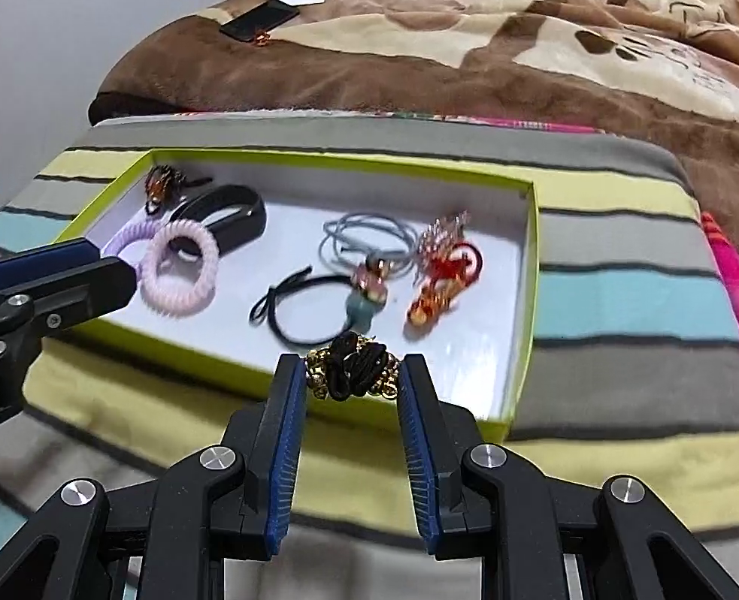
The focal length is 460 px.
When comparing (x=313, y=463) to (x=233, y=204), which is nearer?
(x=313, y=463)

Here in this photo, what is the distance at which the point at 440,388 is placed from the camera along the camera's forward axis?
20.2 centimetres

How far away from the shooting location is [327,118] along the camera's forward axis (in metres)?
0.372

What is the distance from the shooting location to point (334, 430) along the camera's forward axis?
0.630ft

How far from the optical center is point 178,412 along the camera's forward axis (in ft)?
0.657

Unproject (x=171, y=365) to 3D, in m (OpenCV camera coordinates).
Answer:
(-0.095, 0.033, 0.210)

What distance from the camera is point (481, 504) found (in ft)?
0.247

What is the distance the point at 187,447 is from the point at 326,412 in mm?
65

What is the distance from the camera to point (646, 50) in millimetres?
603

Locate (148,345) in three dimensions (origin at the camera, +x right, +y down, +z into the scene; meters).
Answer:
(-0.104, 0.024, 0.201)

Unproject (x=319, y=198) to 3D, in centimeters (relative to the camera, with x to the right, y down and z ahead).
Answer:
(-3.2, -6.6, 29.6)

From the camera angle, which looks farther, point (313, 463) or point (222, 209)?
point (222, 209)

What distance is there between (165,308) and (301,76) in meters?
0.467

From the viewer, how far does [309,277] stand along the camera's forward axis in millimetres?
251

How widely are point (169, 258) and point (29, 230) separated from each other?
17.0 centimetres

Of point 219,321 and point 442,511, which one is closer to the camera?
point 442,511

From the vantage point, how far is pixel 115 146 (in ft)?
1.293

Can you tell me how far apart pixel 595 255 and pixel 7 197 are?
5.430 ft

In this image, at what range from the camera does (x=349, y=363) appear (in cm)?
12.3

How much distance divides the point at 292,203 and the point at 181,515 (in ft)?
0.835

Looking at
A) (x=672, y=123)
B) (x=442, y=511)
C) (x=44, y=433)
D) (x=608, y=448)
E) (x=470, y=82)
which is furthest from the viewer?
(x=470, y=82)

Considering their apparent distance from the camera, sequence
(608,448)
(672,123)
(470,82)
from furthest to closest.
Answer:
(470,82) → (672,123) → (608,448)

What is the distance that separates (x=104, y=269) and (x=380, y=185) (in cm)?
18.1
